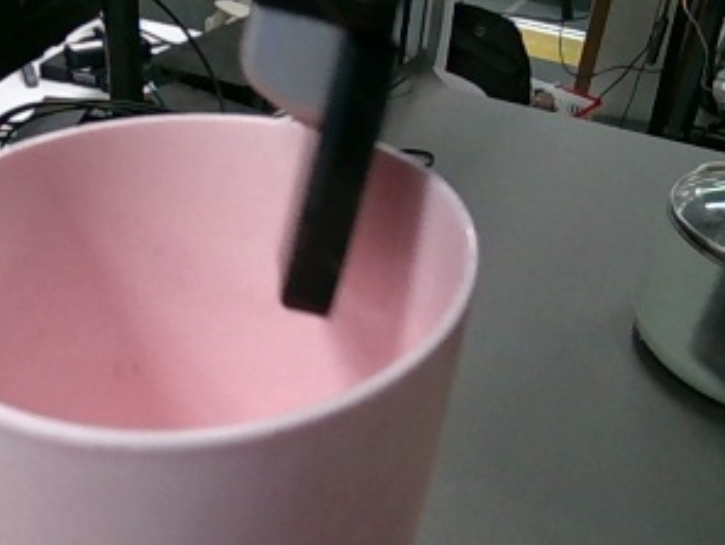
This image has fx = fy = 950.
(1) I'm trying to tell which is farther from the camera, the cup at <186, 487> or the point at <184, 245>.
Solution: point at <184, 245>
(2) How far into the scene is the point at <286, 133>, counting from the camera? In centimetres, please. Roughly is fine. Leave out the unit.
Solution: 14
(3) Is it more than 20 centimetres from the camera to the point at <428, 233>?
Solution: no
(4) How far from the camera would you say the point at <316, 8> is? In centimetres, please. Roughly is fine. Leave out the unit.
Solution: 12
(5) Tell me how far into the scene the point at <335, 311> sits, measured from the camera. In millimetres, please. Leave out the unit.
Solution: 140
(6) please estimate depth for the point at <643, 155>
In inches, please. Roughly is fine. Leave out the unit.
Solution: 50
